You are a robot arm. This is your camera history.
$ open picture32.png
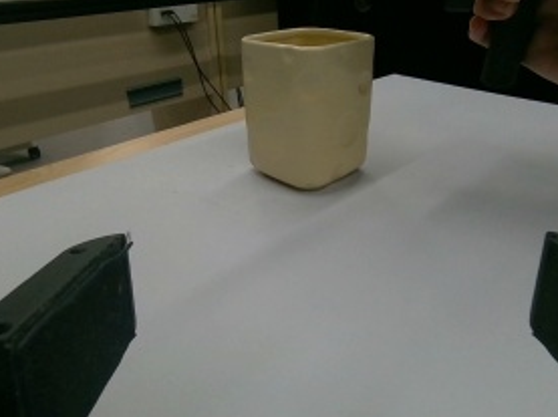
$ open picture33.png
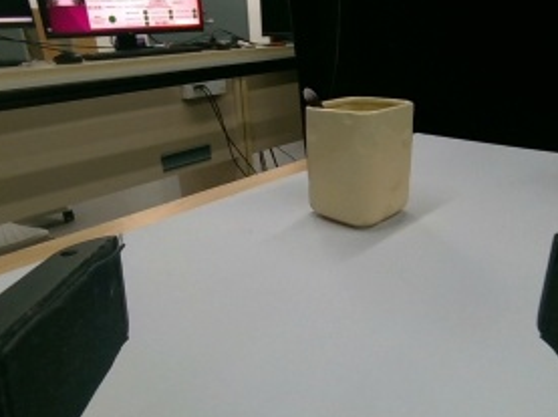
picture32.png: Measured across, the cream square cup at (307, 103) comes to 98mm.
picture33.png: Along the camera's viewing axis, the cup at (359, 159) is 382mm out.
